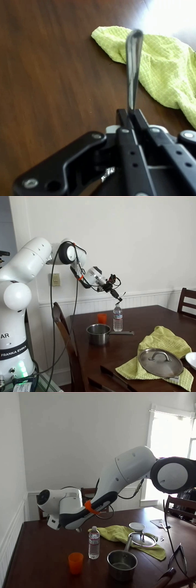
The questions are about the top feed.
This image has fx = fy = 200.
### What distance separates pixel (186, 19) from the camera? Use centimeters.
Roughly 72.7 centimeters

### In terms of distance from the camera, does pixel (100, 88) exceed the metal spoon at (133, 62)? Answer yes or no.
Yes

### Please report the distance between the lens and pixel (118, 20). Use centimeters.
Roughly 54.9 centimeters

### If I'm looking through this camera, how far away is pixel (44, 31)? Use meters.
Roughly 0.426 meters

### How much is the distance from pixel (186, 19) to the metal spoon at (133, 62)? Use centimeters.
Roughly 68.9 centimeters

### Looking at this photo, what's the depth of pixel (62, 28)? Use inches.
Roughly 17.8 inches

